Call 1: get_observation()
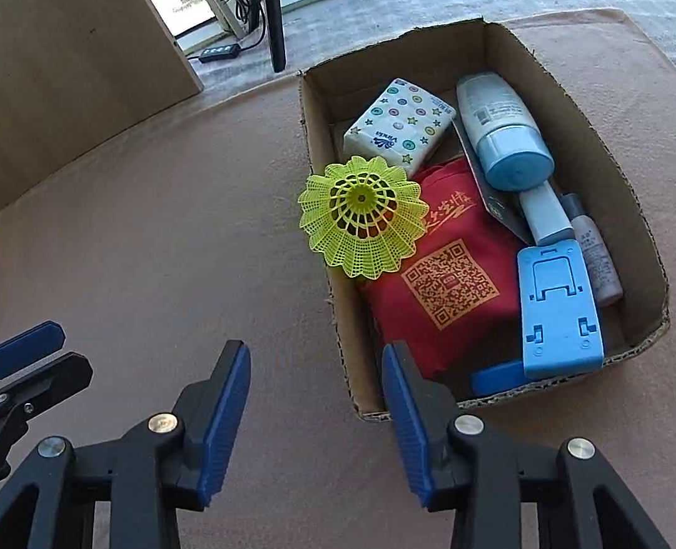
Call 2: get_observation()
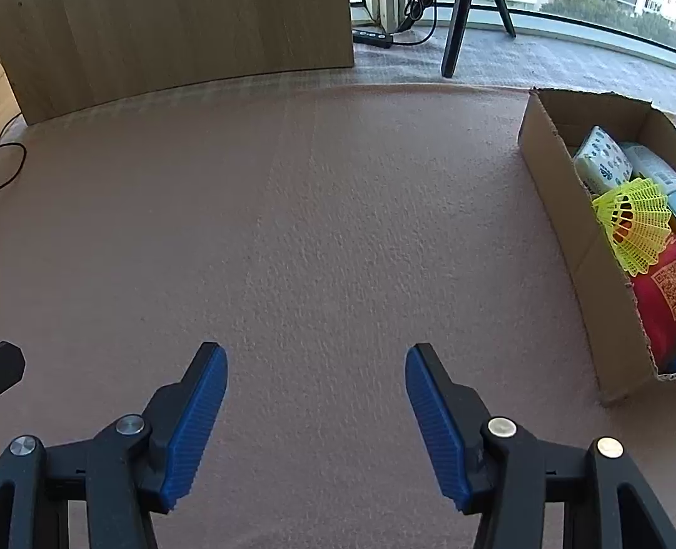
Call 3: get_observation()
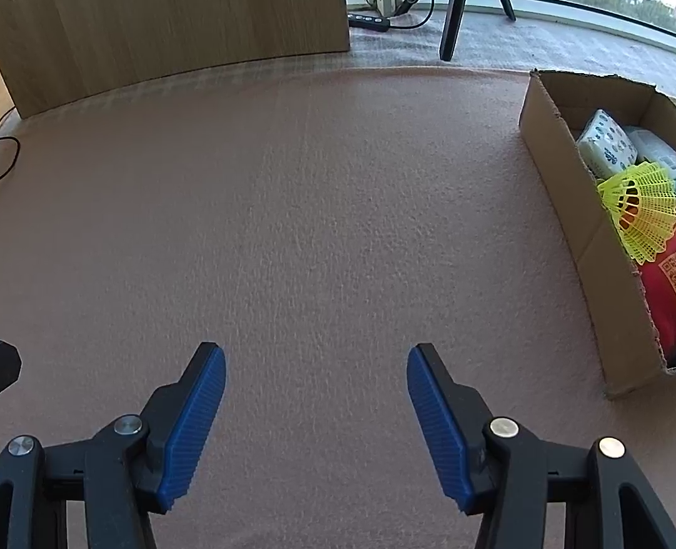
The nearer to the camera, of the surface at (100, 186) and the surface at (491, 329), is the surface at (491, 329).
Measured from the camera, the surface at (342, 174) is 30.3 cm away.
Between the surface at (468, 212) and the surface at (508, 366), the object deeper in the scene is the surface at (468, 212).
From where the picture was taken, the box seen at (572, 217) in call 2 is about 24.0 cm away.
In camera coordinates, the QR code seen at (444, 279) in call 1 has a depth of 18.1 cm.
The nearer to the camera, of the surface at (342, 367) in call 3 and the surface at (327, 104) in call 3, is the surface at (342, 367) in call 3.
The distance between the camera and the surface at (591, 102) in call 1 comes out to 25.4 cm.
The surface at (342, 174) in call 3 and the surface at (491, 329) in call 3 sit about 16.6 cm from each other.
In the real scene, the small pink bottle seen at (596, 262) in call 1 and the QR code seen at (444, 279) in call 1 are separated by 9.8 cm, point to point.
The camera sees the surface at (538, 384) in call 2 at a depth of 22.1 cm.
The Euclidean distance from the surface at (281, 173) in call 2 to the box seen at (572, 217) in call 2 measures 24.4 cm.
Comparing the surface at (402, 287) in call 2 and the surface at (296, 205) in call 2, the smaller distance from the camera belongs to the surface at (402, 287) in call 2.
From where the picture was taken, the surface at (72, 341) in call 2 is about 25.9 cm away.
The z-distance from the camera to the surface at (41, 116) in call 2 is 44.8 cm.
